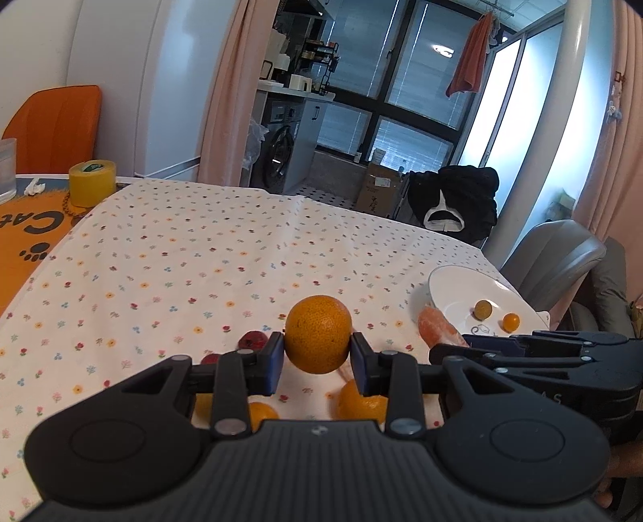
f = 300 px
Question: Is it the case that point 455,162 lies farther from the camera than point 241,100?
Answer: yes

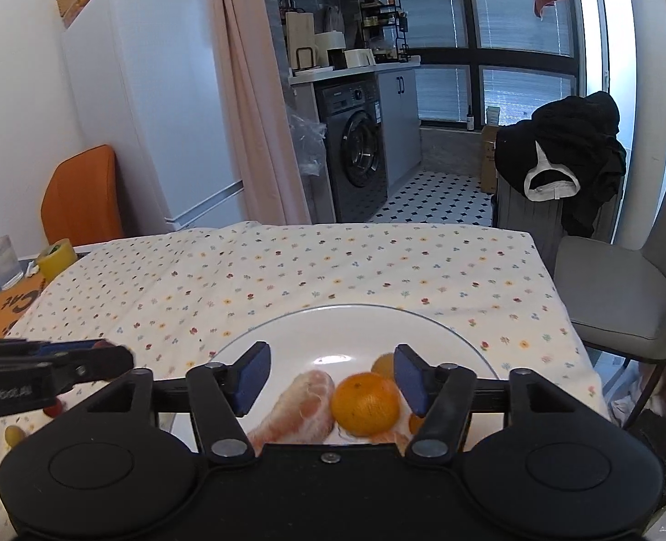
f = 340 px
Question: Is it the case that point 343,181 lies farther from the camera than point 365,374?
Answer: yes

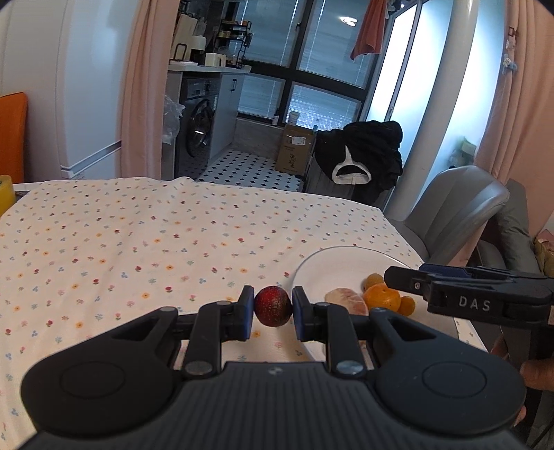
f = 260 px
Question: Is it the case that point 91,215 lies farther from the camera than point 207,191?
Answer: no

